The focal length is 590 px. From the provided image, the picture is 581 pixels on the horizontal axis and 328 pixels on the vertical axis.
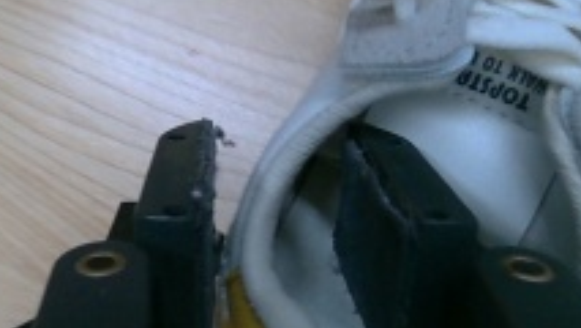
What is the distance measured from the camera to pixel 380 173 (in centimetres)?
8.8

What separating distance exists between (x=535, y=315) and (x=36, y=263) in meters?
0.113

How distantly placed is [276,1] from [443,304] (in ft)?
0.359

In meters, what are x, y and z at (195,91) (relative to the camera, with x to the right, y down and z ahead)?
(-0.025, -0.019, 0.154)

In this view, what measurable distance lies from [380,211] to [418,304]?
1.4 centimetres

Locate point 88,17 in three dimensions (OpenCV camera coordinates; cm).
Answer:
(-5.5, -4.0, 15.7)

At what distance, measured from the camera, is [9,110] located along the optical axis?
147mm

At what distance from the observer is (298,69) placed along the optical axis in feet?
0.519

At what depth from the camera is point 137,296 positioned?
0.213ft

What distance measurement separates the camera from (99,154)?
14.7 centimetres

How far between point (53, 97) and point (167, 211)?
89 mm

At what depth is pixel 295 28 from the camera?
16.2 centimetres

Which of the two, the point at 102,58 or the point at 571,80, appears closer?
the point at 571,80

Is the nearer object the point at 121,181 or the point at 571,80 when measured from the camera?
the point at 571,80

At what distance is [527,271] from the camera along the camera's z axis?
0.245 feet

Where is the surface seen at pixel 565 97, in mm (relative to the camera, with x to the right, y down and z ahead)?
(42, -10, 95)

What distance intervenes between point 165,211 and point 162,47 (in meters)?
0.089

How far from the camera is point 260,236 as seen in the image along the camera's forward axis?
9.2 centimetres

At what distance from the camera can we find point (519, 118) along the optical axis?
0.315ft

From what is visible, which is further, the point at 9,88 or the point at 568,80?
the point at 9,88

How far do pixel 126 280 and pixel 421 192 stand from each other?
40mm
